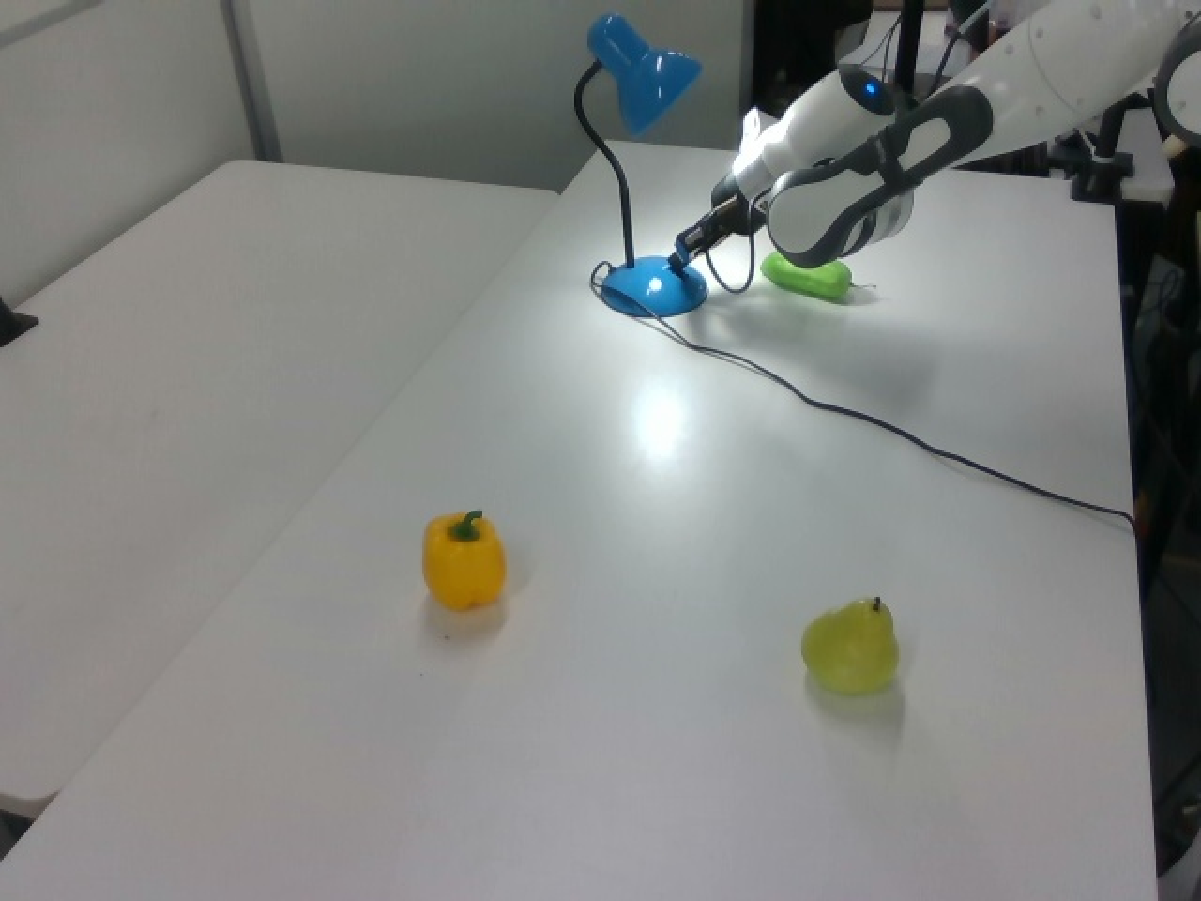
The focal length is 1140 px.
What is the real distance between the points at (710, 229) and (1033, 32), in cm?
44.6
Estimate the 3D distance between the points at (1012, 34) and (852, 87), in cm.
18.6
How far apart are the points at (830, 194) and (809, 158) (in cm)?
11.4
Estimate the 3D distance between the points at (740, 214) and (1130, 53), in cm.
46.7
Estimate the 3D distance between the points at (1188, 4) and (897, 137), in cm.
25.7
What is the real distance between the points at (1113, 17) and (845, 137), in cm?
30.0
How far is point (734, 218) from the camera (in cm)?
134.2
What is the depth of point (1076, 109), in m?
1.025
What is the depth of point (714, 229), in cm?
136.5
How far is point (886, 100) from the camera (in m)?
1.206
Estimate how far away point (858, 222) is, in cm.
114.8
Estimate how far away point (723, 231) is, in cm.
138.7
